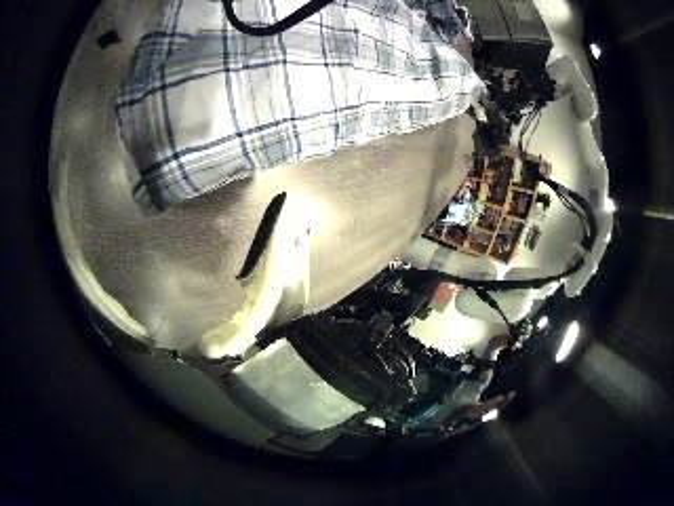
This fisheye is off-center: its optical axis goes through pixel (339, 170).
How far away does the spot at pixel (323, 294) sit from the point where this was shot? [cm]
17.9 cm
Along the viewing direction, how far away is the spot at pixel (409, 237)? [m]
0.305 m
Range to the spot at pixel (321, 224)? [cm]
15.6 cm
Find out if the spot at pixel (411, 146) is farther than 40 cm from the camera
No
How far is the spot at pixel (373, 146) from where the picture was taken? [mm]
180 mm
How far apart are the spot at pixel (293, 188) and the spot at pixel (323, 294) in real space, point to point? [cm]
15.9 cm
